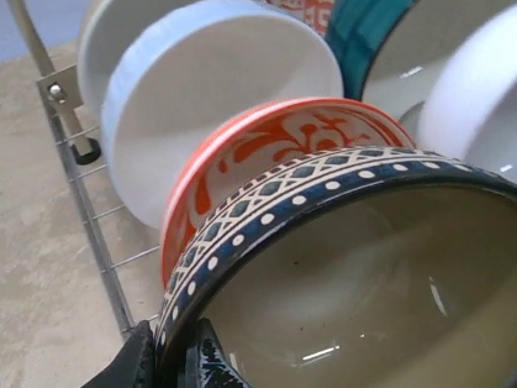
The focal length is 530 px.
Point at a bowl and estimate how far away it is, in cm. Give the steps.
Location: (230, 56)
Edge pixels: (107, 160), (299, 21)
Span in pixels = √((299 - 107)² + (160 - 21)²) = 237 px
Physical span ≈ 9.9 cm
Depth = focal length × physical span / span in pixels = 530 × 9.9 / 237 = 22.1 cm
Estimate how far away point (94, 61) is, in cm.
27.3
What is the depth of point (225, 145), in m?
0.186
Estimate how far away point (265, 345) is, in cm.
16.6
